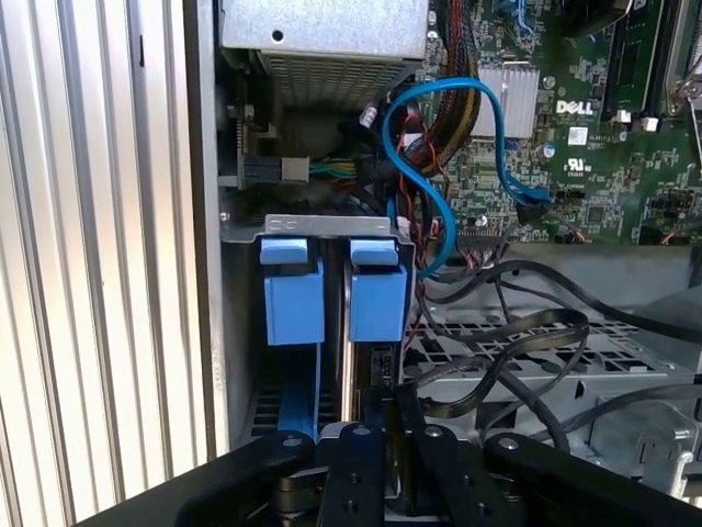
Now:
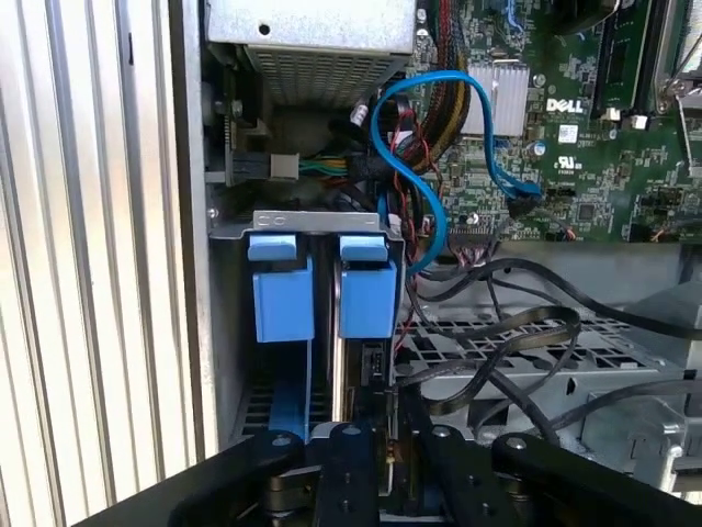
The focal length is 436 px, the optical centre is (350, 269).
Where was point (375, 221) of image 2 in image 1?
[386, 225]
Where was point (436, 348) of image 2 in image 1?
[444, 350]
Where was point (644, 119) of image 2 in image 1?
[655, 121]
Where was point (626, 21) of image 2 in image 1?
[638, 23]
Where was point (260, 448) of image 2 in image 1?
[270, 448]
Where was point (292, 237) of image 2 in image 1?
[303, 241]
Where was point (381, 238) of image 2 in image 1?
[391, 242]
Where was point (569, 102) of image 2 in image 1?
[579, 104]
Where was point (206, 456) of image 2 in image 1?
[216, 455]
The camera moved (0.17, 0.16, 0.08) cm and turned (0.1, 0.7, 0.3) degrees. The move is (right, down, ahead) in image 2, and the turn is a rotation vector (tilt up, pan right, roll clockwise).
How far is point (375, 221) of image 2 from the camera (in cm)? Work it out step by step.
In image 1: (386, 225)
Lens distortion: small
Corrected for the turn = (386, 225) rotated by (-0.1, -0.7, -0.3) degrees = (380, 226)
Parallax in x = 380 − 375 = 5 px, too small to triangulate
Depth by eye ≈ 15.4 cm
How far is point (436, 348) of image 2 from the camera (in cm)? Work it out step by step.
In image 1: (444, 350)
Lens distortion: small
Corrected for the turn = (444, 350) rotated by (-0.1, -0.7, -0.3) degrees = (439, 350)
Parallax in x = 439 − 436 = 3 px, too small to triangulate
Depth by eye ≈ 27.2 cm
